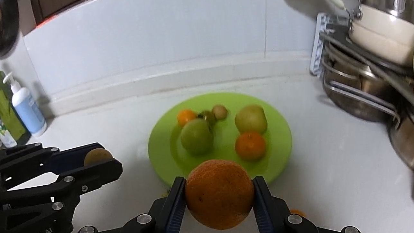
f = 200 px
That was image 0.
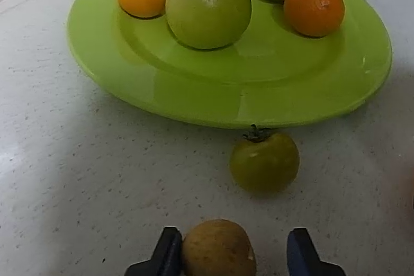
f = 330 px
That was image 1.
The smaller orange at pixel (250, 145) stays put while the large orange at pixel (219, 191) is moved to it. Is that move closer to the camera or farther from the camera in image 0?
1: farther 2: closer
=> 1
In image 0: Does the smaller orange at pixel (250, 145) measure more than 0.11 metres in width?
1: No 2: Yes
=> 1
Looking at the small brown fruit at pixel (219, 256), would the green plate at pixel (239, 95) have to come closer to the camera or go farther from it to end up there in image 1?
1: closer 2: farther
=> 1
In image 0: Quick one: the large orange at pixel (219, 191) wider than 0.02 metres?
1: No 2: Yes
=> 2
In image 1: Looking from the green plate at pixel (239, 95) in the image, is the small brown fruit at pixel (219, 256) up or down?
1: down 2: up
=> 1
